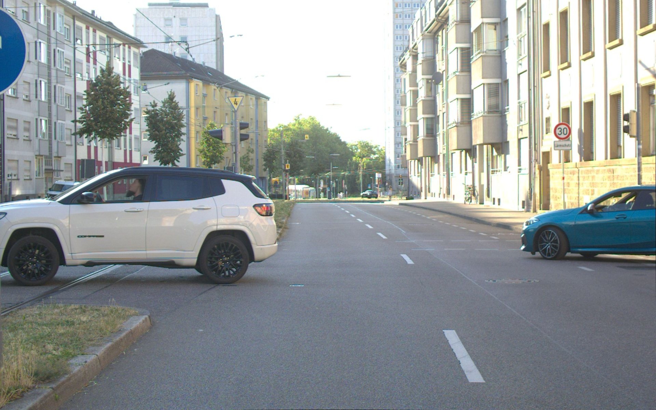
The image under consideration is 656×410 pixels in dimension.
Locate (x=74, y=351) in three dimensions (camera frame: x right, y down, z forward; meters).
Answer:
(-2.01, 1.20, 9.39)

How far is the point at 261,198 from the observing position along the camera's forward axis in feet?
54.9

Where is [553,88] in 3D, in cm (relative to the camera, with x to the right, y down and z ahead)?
(871, -426, 4476)

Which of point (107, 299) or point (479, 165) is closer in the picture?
point (107, 299)

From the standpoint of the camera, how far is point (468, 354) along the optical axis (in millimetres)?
10284

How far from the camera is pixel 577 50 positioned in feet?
135

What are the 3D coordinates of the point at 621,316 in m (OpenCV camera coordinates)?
(3.30, 1.29, 13.06)

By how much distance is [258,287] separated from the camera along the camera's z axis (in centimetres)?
1629

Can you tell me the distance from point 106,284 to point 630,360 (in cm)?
859

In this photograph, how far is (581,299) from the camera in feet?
48.9

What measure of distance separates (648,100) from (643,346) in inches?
873

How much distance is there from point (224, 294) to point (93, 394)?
6.94 metres

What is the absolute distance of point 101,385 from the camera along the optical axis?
854 centimetres

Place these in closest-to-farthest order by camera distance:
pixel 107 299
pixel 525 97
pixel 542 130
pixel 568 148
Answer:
pixel 107 299, pixel 568 148, pixel 542 130, pixel 525 97

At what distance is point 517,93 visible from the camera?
5302 centimetres

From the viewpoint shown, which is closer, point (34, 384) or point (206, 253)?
point (34, 384)

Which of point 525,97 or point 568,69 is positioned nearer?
point 568,69

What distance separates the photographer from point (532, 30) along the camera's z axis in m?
49.3

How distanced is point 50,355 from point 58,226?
274 inches

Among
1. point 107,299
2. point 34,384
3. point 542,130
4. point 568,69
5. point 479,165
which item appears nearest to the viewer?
point 34,384

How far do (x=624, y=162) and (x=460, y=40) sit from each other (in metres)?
32.6

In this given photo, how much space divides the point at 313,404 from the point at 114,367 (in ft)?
6.66

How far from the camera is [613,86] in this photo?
116ft
